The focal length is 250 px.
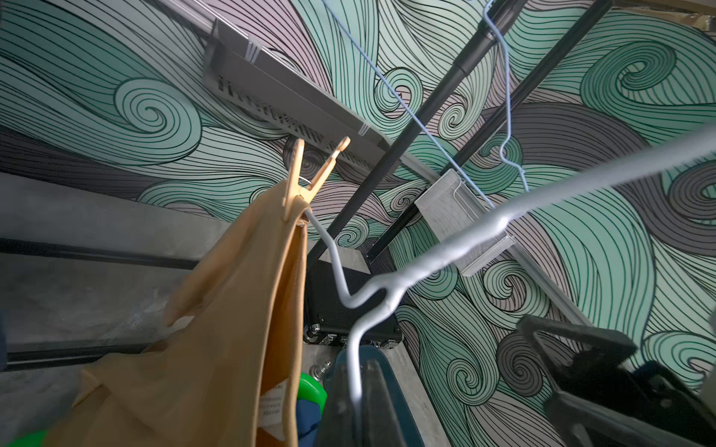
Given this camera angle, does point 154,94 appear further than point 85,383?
Yes

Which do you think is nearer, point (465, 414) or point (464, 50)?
point (464, 50)

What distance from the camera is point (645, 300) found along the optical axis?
0.496 m

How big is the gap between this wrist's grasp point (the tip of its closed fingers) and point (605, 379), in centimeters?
23.4

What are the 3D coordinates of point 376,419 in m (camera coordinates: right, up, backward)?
(0.006, -0.047, -0.065)

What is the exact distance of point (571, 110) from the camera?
2.112 feet

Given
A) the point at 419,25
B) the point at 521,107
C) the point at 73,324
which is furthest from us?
the point at 521,107

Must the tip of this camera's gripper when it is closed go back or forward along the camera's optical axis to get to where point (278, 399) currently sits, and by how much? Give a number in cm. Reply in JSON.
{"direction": "forward", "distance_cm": 4.0}

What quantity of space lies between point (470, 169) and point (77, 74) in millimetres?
919

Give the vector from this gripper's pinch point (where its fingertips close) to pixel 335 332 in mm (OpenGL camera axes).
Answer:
(-39, -168, -468)

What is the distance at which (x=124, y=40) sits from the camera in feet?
1.307

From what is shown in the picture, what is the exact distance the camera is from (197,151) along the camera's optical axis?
55.1cm

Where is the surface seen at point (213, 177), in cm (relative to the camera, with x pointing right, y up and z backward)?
(-33.4, 11.3, -60.2)

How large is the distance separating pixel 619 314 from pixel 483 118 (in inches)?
22.10

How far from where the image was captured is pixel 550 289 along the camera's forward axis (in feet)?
1.924

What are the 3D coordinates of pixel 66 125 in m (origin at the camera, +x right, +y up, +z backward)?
(-0.505, 0.170, -0.441)

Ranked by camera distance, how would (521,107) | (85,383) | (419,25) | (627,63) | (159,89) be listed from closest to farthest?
(85,383), (159,89), (419,25), (627,63), (521,107)

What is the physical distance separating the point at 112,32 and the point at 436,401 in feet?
3.463

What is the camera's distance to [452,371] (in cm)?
73.7

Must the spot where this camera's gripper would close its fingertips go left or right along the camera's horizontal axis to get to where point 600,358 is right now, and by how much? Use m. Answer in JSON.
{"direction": "right", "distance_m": 0.197}

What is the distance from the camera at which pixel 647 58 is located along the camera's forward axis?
0.560 meters

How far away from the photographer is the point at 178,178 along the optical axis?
571 mm

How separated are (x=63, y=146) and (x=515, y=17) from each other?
74.3 cm

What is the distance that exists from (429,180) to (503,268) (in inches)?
12.92

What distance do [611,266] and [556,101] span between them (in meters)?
0.418

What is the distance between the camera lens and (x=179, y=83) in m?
0.460

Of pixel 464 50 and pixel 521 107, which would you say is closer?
pixel 464 50
